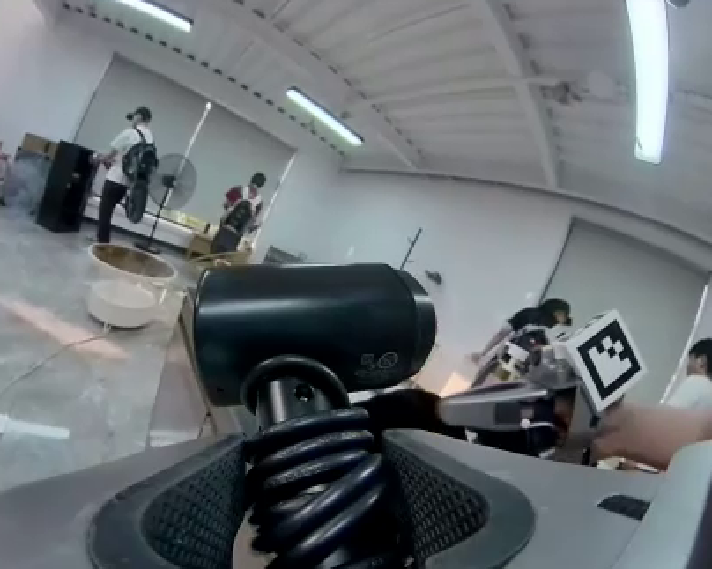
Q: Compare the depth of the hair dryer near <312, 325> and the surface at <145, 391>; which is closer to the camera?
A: It looks like the hair dryer near <312, 325> is nearer.
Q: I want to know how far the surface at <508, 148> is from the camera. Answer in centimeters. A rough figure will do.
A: Approximately 279 cm.
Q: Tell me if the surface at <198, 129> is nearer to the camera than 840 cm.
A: yes
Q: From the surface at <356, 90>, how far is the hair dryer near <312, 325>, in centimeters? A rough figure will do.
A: approx 369 cm
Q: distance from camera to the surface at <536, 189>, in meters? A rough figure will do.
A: About 3.00 m.
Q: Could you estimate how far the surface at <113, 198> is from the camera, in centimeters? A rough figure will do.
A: Roughly 214 cm from the viewpoint.
